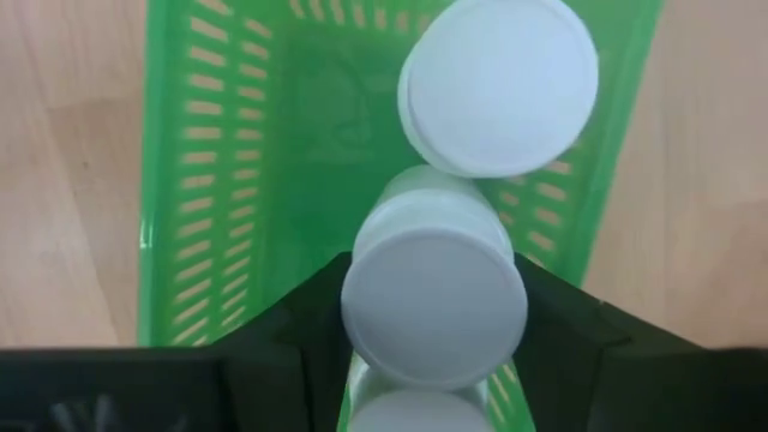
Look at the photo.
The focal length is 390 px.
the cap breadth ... 38 mm
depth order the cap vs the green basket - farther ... The green basket
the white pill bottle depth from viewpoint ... 76 mm
